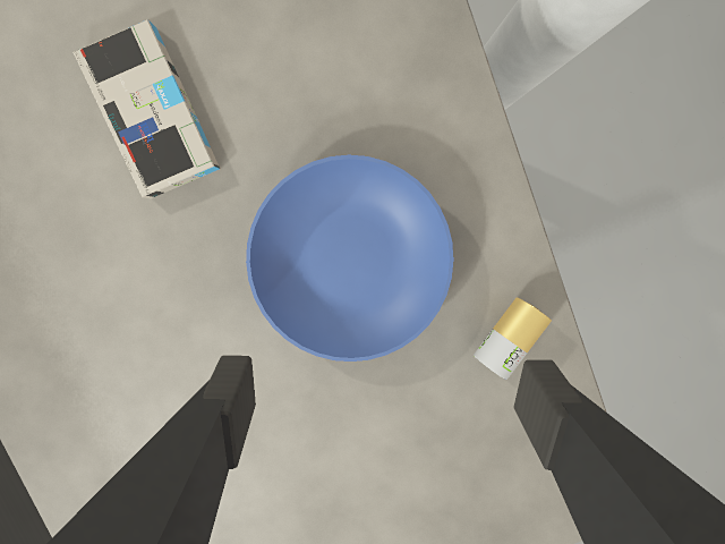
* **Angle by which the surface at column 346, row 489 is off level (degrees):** 0°
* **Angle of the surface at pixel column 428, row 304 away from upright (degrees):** 39°
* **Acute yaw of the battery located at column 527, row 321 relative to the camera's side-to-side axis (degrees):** 55°
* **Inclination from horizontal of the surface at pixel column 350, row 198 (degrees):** 25°
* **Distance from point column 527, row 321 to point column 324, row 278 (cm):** 16.8 centimetres
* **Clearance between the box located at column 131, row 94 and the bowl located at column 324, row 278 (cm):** 5.2 centimetres
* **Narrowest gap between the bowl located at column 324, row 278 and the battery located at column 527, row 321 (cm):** 5.3 centimetres
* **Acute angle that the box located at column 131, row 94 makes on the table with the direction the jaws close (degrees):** 66°
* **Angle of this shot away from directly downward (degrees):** 7°
